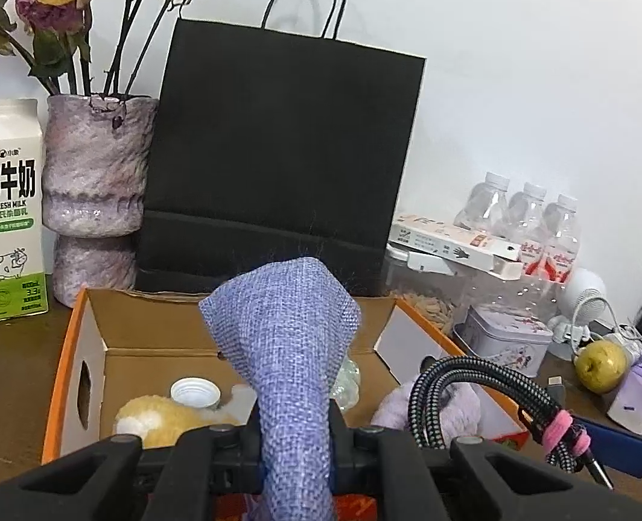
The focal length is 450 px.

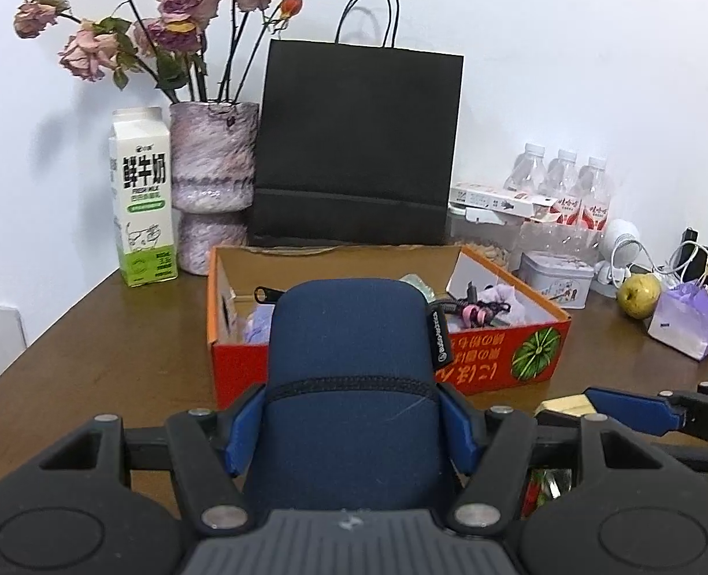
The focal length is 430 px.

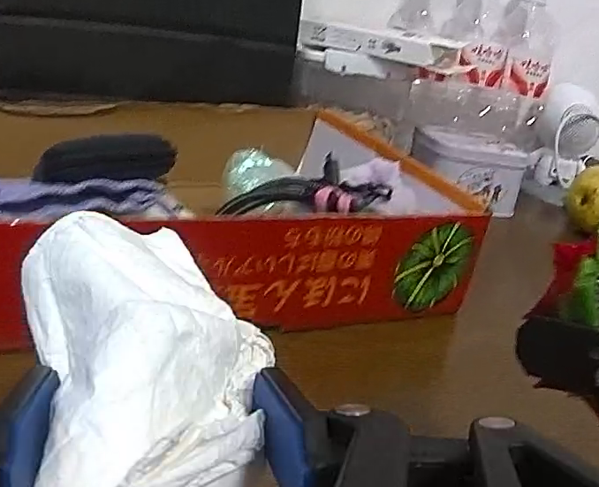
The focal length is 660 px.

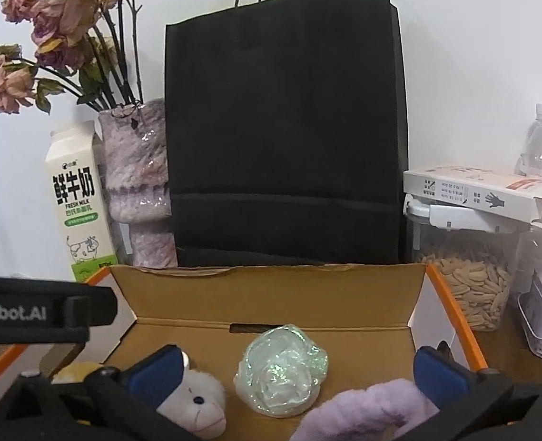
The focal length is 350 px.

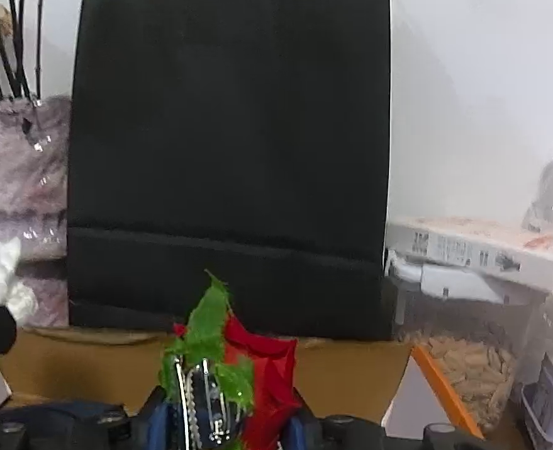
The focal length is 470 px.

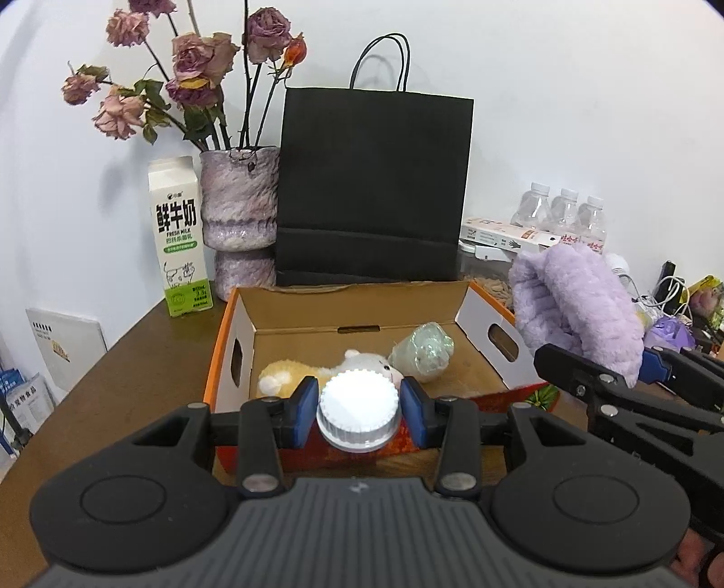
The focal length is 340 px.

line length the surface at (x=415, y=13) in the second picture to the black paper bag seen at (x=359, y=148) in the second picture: 255 millimetres
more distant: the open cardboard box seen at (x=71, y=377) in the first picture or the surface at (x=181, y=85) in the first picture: The surface at (x=181, y=85) in the first picture
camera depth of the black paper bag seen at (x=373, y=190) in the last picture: 432 millimetres
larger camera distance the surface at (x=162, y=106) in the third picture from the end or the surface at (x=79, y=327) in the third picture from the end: The surface at (x=162, y=106) in the third picture from the end
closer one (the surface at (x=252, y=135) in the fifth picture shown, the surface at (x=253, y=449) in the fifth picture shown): The surface at (x=253, y=449) in the fifth picture shown
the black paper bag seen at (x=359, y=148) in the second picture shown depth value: 531 millimetres
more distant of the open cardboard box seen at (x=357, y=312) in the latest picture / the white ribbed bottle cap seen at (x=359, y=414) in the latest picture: The open cardboard box
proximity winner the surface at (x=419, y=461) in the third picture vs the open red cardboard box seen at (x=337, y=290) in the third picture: The surface at (x=419, y=461) in the third picture
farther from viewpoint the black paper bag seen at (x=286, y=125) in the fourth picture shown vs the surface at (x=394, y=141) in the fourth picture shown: The black paper bag seen at (x=286, y=125) in the fourth picture shown
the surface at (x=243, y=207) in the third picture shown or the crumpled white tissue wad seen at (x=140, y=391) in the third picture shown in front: The crumpled white tissue wad seen at (x=140, y=391) in the third picture shown
